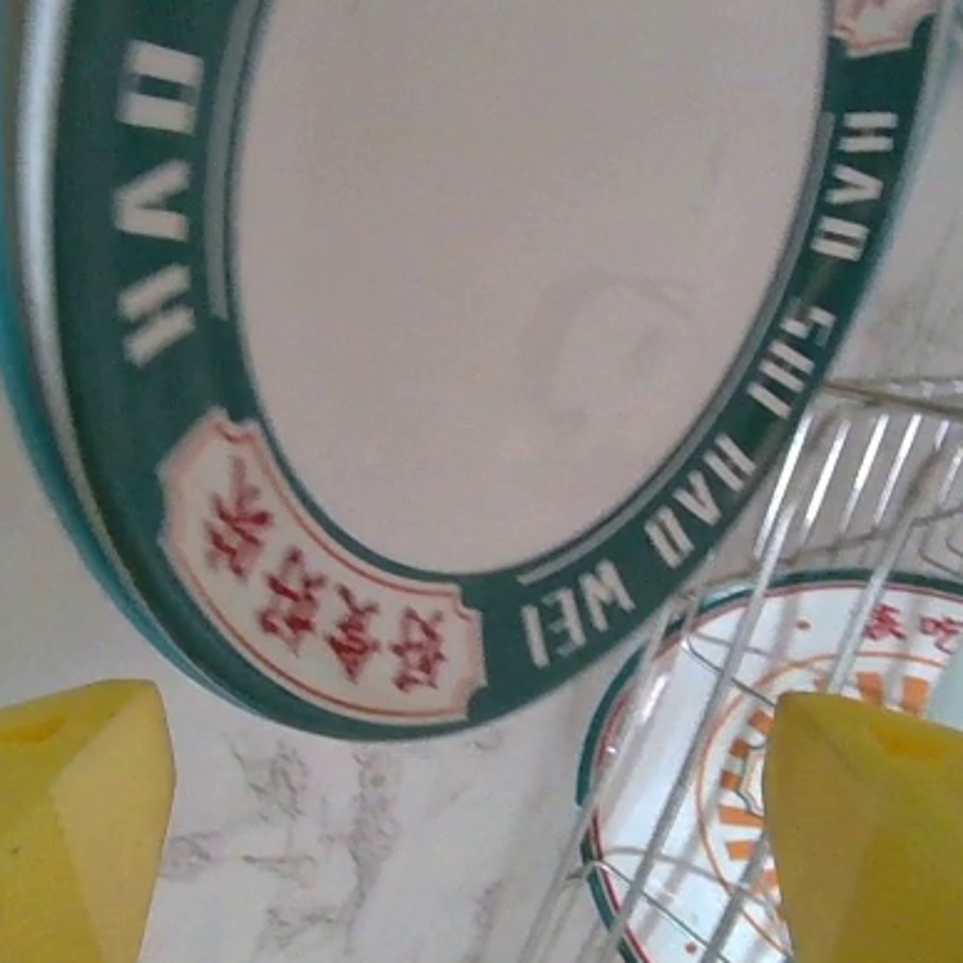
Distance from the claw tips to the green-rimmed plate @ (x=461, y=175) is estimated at 79 millimetres.
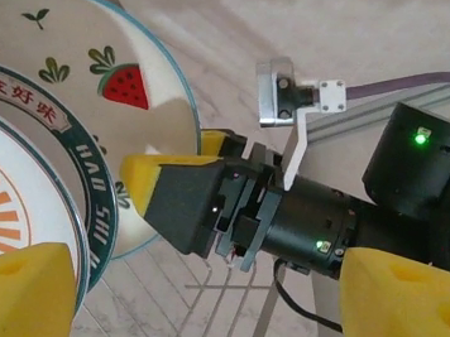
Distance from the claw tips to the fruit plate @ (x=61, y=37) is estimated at 254 millimetres.
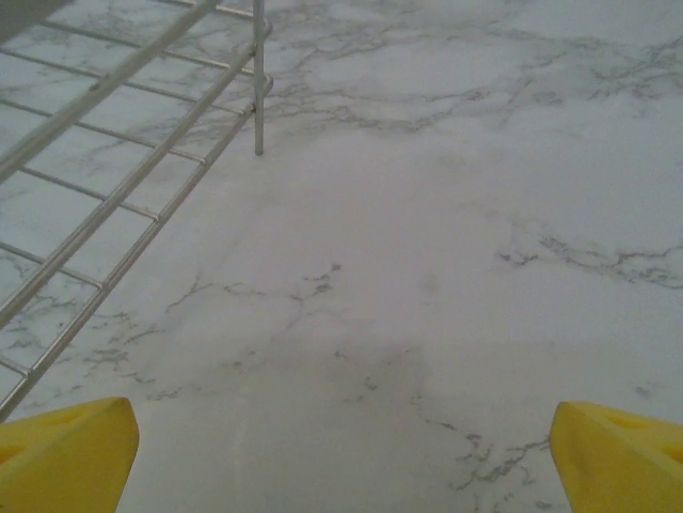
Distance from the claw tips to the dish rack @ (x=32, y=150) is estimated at 94 millimetres.
